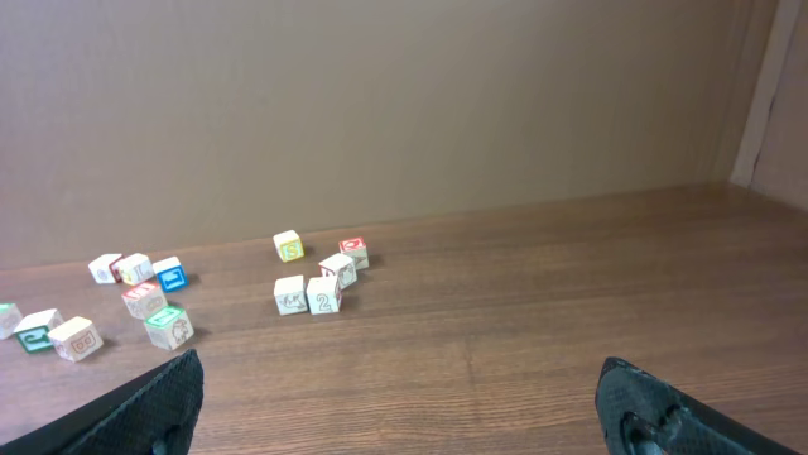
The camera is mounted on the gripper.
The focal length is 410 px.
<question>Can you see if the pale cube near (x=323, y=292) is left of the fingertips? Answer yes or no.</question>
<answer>Yes</answer>
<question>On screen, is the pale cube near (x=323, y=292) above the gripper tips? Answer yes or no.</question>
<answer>Yes.</answer>
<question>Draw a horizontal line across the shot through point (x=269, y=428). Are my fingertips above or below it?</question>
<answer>Above.</answer>
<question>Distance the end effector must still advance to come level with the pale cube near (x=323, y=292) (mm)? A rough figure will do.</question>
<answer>292 millimetres.</answer>
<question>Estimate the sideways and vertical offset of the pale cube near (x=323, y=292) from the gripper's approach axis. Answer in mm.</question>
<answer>82 millimetres to the left / 171 millimetres down.</answer>
